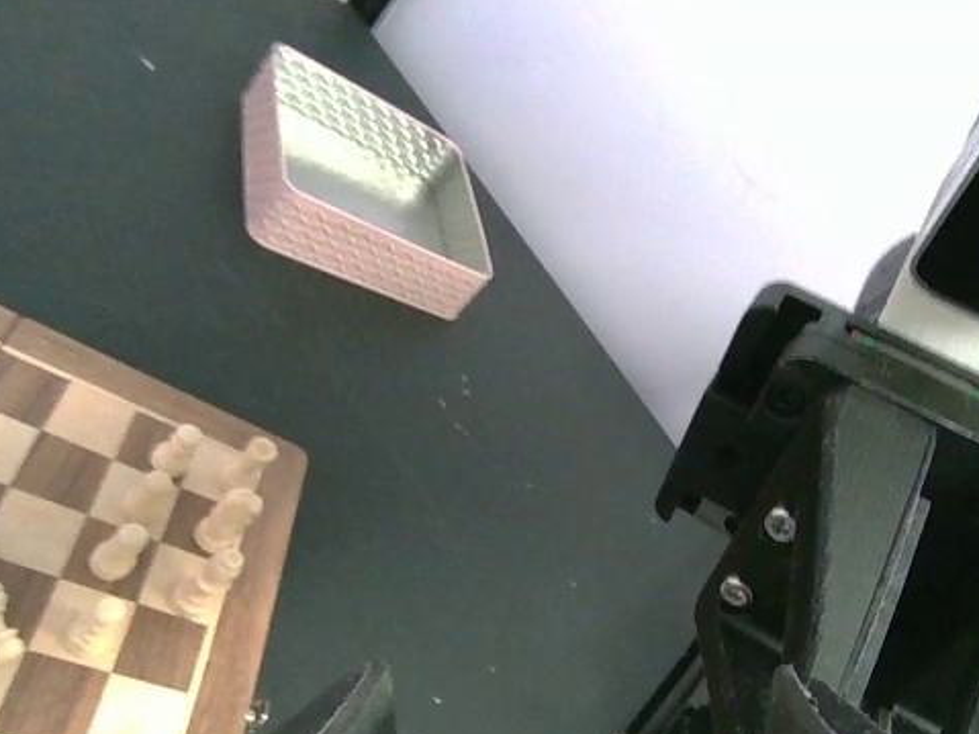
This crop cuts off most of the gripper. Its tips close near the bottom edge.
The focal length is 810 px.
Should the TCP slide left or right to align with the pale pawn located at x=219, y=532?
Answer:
left
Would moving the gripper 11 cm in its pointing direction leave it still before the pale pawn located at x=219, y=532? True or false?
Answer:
true
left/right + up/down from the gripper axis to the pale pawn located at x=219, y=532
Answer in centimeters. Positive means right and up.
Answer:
-16.1, -11.5
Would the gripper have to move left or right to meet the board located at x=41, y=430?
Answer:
left
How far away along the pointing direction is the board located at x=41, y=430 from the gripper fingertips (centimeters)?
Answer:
22.8
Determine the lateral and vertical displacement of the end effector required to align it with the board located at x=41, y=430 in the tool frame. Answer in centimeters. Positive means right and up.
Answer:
-23.0, -6.9
